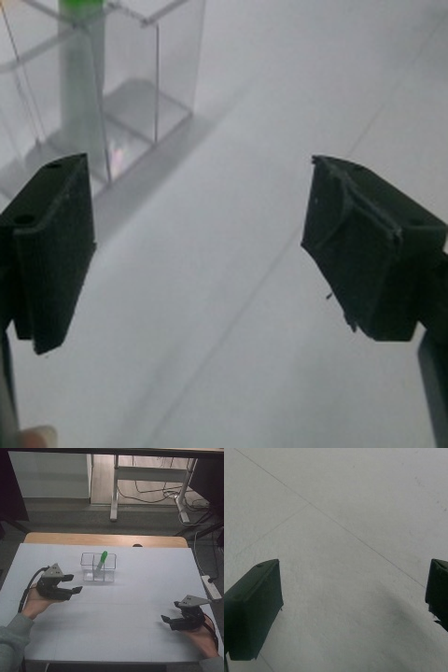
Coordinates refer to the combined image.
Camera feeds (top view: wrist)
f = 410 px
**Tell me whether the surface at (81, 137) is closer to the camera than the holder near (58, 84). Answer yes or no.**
no

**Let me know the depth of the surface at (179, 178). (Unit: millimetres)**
about 246 millimetres

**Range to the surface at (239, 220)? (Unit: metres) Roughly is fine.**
about 0.23 metres

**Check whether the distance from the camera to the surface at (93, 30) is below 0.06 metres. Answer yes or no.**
no

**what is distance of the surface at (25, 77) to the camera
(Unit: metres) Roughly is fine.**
about 0.14 metres

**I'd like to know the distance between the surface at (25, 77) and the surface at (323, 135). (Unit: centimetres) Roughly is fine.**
about 20 centimetres

